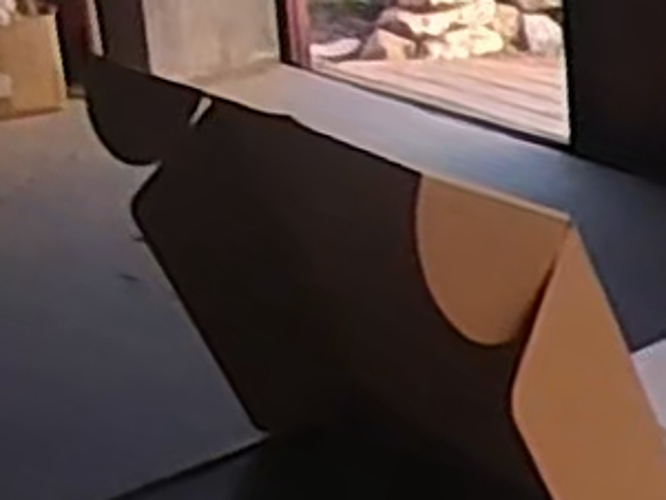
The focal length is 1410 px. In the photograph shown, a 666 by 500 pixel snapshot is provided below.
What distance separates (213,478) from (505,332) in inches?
14.32

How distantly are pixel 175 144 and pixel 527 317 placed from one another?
13.90 inches

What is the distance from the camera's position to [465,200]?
0.545 meters

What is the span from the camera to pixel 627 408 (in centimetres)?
60.9

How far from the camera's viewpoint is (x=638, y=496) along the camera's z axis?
0.619m

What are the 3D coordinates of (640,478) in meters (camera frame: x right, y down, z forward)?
(0.135, 0.101, 0.619)

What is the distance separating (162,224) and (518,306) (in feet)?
1.201

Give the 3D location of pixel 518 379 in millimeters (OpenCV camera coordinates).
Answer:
(74, 52, 561)

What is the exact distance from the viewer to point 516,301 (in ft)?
1.856

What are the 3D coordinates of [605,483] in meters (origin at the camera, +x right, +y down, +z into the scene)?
(0.116, 0.100, 0.604)

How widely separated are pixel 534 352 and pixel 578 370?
0.029m

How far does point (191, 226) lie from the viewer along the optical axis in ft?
2.903

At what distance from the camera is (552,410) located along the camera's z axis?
0.575 m

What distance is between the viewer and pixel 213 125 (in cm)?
85.8

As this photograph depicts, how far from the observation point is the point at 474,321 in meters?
0.558

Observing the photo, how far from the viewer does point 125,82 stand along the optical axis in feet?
2.739
